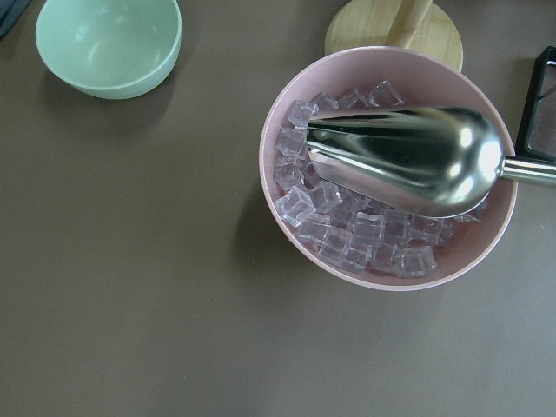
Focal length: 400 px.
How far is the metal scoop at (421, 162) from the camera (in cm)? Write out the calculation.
Real span ≈ 16.3 cm
Opposite edges: (313, 165), (535, 160)
Span in the image = √((535 - 313)² + (165 - 160)²) = 222 px
Depth = focal length × real span / span in the image = 400 × 16.3 / 222 = 29.4 cm
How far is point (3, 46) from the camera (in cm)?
42.8
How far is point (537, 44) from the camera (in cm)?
45.0
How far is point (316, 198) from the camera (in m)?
0.333
